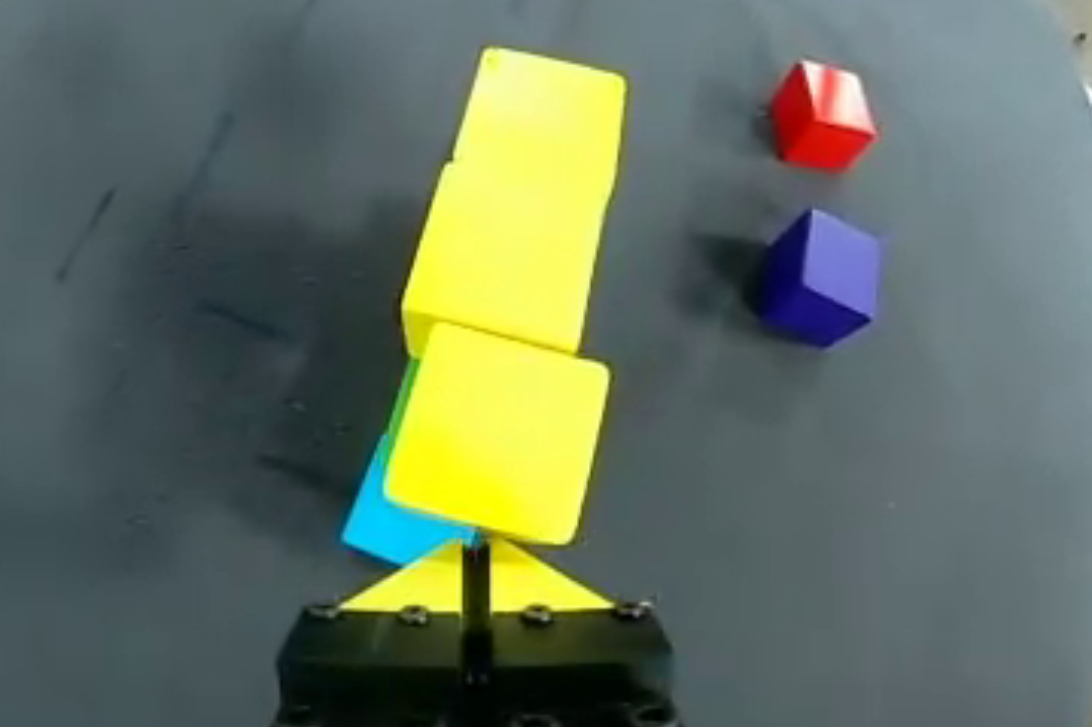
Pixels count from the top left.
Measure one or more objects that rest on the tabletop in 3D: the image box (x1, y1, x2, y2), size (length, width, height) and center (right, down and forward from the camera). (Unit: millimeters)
purple cube: [754, 210, 882, 347], [36, 35, 31], [94, -26, 208] mm

